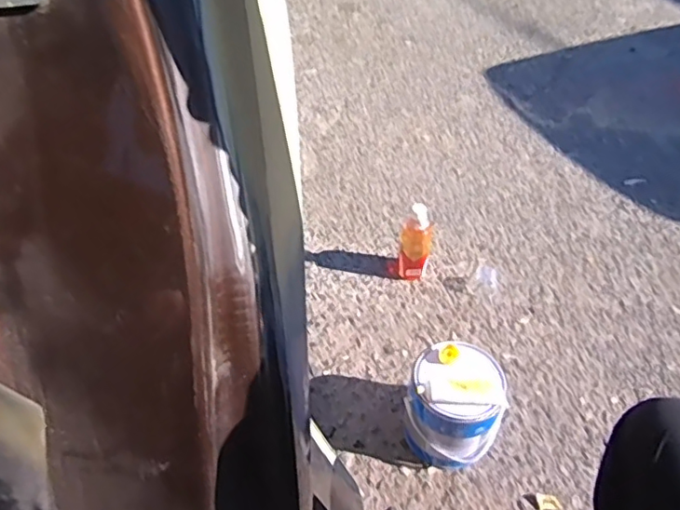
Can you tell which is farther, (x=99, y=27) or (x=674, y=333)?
(x=674, y=333)

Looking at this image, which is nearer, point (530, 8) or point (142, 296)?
point (142, 296)

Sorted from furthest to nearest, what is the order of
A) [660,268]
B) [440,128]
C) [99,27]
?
[440,128] → [660,268] → [99,27]

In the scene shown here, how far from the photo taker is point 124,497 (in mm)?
308

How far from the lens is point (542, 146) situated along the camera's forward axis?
1.761 meters

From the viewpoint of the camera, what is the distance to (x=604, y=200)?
1.565 m

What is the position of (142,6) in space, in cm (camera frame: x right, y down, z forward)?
(-8.1, -10.2, 23.9)

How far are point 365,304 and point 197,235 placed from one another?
1.020 meters

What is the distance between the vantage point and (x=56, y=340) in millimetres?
278

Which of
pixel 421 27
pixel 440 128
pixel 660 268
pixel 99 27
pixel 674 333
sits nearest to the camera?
pixel 99 27

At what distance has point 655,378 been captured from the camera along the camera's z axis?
3.787ft

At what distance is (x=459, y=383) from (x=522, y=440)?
0.234 metres

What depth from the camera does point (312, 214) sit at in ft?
4.970

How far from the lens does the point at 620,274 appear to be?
1373 mm

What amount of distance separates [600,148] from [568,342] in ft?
2.636

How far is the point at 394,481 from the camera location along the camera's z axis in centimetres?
100.3

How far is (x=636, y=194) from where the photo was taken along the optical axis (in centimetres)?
161.7

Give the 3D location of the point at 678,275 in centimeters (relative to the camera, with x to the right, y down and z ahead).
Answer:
(79.4, 4.9, 136.5)

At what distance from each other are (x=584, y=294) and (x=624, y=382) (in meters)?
0.241

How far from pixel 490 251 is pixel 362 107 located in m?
0.757

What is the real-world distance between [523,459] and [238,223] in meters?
0.906

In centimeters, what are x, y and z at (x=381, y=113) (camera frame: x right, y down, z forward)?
(13.5, -46.3, 189.6)

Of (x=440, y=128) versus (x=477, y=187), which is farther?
(x=440, y=128)
